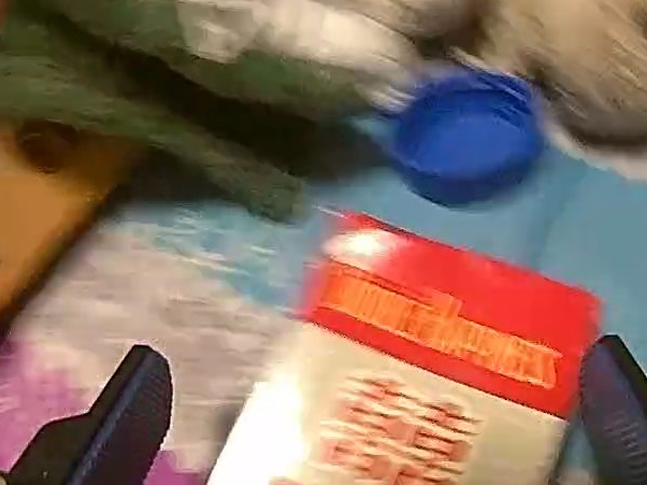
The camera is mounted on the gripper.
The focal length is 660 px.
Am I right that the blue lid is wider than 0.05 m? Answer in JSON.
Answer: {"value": false}
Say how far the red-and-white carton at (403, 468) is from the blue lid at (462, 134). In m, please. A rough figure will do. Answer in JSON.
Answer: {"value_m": 0.08}
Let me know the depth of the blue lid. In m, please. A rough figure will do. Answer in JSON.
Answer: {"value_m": 0.16}
